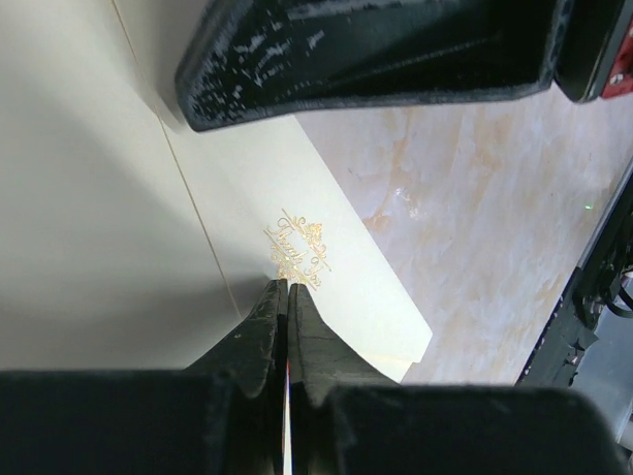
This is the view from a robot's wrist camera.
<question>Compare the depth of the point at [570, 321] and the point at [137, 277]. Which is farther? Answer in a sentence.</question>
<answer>My answer is the point at [570, 321].</answer>
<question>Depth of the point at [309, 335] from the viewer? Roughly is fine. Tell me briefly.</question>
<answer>Depth: 4 in.</answer>
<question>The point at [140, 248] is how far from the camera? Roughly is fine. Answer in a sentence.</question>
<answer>That's 5 in.</answer>
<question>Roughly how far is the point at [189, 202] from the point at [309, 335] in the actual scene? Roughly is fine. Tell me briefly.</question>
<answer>About 2 in, straight-line.</answer>
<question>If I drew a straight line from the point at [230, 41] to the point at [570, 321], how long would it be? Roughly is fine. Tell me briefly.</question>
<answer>Best guess: 16 in.</answer>
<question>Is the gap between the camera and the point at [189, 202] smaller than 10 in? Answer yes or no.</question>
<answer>Yes</answer>
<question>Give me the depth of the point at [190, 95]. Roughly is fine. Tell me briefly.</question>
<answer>Somewhere near 4 in.</answer>
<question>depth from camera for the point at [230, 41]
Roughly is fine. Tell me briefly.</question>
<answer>Roughly 4 in.</answer>
